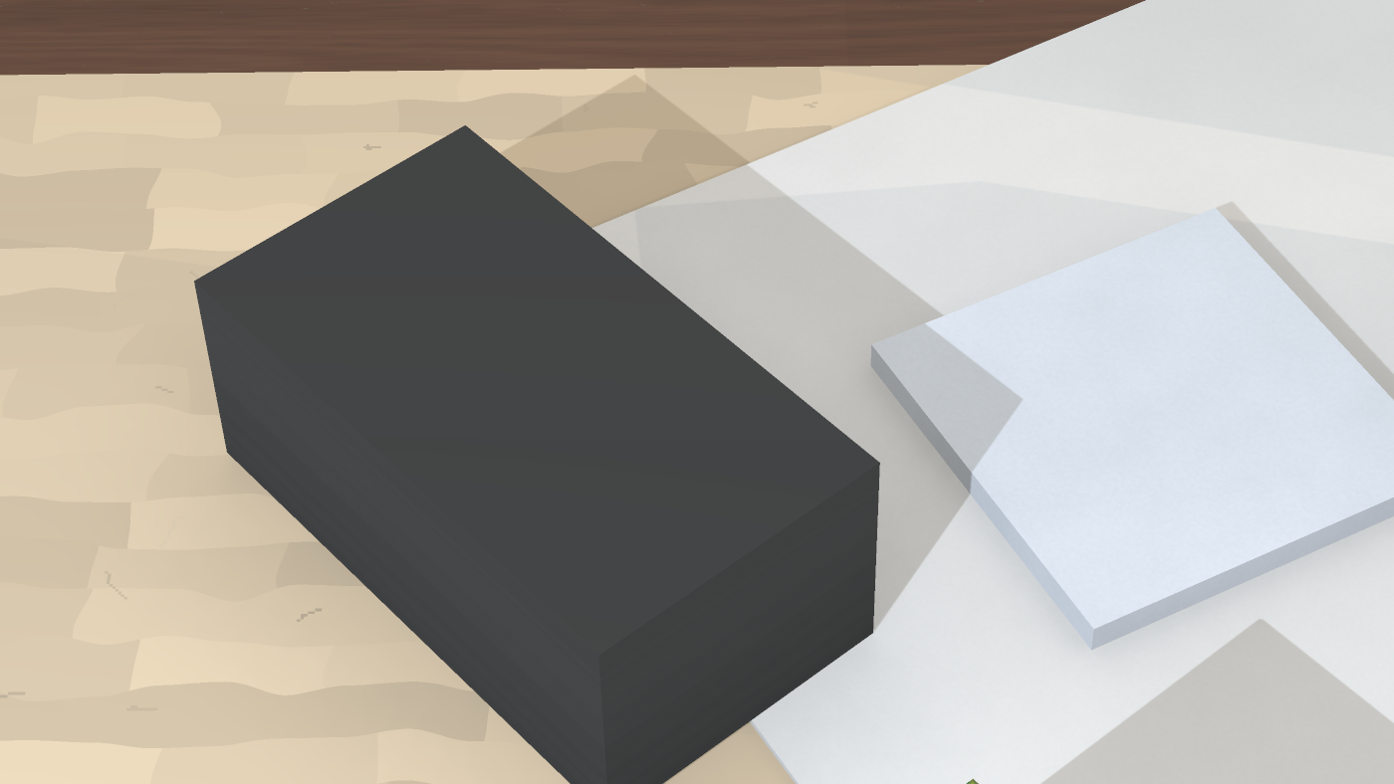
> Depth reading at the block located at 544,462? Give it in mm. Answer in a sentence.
It's about 509 mm away.
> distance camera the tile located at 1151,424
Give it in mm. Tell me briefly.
Somewhere near 564 mm.
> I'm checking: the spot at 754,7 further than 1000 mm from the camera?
Yep.
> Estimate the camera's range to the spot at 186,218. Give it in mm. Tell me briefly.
Looks like 615 mm.
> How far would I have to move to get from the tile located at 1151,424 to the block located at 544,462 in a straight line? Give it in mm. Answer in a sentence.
It comes to 121 mm.
